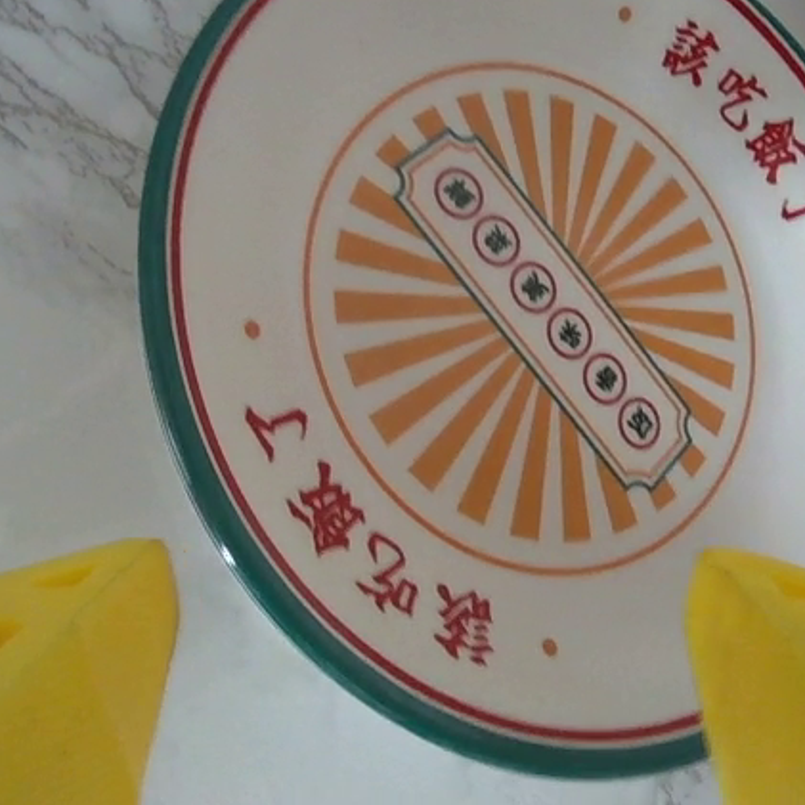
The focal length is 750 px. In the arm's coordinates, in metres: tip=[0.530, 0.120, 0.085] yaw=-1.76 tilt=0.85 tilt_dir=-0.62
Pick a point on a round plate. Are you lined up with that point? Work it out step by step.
Round plate: pixel (528, 295)
Going straight down, the gripper lands at: (324, 565)
Gap right in the picture ≈ 0.050 m
Gap up in the picture ≈ 0.062 m
Picture right, in the arm's axes = (cos(yaw), sin(yaw)) = (cos(-1.76), sin(-1.76)) = (-0.188, -0.982)
Picture up, in the arm's axes = (-sin(yaw), cos(yaw)) = (0.982, -0.188)
Move = gap right × picture right + gap up × picture up = 0.050 × (-0.188, -0.982) + 0.062 × (0.982, -0.188) = (0.051, -0.061) m
Goal = tip + move = (0.530, 0.120) + (0.051, -0.061) = (0.581, 0.059) m
Length of the move = √(0.051² + (-0.061)²) = 0.080 m
Lined up (within 0.02 m)? 0.080 ≥ 0.02, so no
